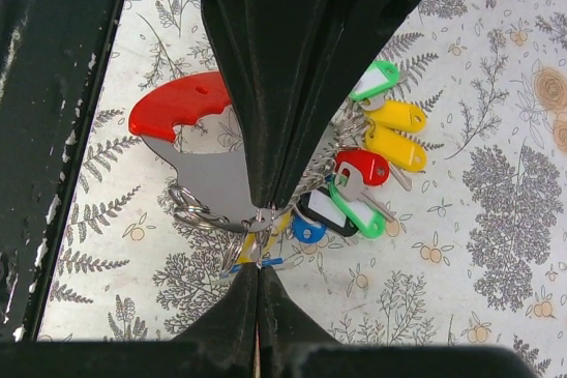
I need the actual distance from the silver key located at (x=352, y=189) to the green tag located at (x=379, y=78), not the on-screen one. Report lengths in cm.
Roughly 8 cm.
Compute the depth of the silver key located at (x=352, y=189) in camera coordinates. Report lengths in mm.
Roughly 258 mm.
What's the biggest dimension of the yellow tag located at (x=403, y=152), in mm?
Roughly 43 mm.
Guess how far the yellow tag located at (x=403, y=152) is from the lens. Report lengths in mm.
Roughly 273 mm.
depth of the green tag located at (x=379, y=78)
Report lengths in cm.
Roughly 28 cm.
